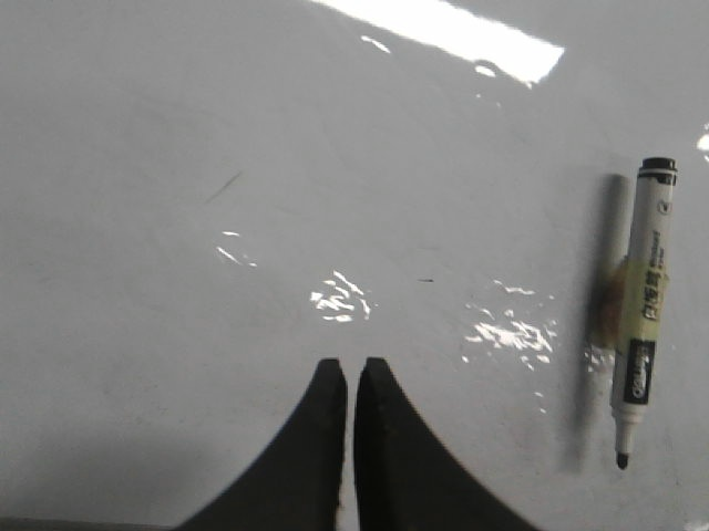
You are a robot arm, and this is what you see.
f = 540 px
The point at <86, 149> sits 18.3 centimeters from the camera.
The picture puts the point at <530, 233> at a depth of 23.9 centimeters.
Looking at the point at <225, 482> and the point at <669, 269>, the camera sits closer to the point at <225, 482>.
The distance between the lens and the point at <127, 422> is 18.9 centimeters.
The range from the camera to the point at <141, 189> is 18.8 centimeters.
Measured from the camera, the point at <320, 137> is 20.7 centimeters away.
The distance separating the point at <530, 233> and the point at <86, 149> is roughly 17.6 centimeters.
